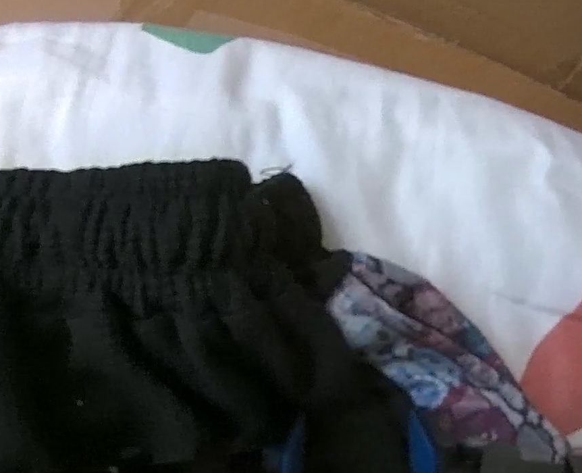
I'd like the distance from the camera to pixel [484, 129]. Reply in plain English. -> Pixel [484, 129] appears at a camera distance of 7.4 in.
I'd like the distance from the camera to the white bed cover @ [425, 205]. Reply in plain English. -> The white bed cover @ [425, 205] appears at a camera distance of 7.2 in.
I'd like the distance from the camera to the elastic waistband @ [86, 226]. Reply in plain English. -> The elastic waistband @ [86, 226] appears at a camera distance of 6.0 in.
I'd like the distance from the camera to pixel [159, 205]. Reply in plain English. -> Pixel [159, 205] appears at a camera distance of 6.0 in.
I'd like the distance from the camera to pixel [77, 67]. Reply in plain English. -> Pixel [77, 67] appears at a camera distance of 7.6 in.
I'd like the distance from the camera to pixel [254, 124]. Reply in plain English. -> Pixel [254, 124] appears at a camera distance of 7.5 in.
